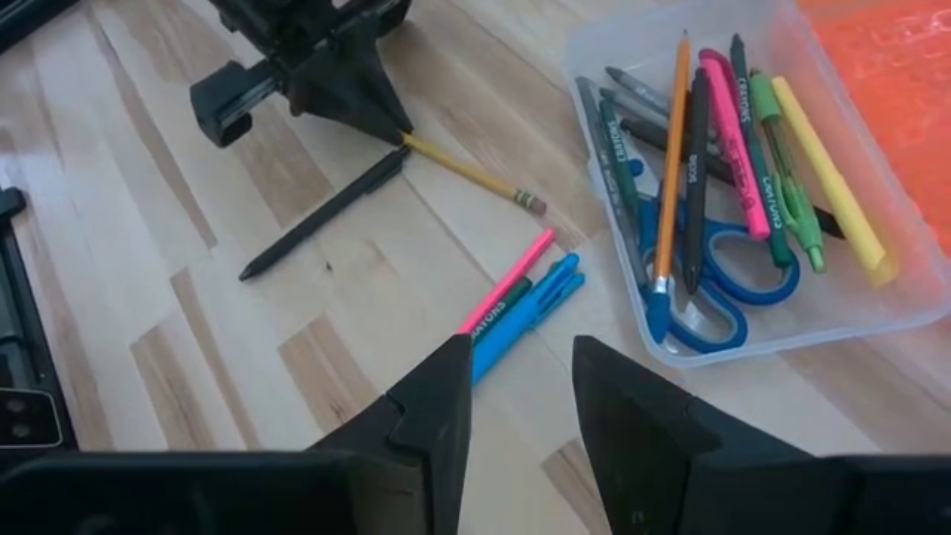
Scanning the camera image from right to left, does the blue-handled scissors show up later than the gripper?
no
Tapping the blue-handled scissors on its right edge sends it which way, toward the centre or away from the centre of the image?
toward the centre
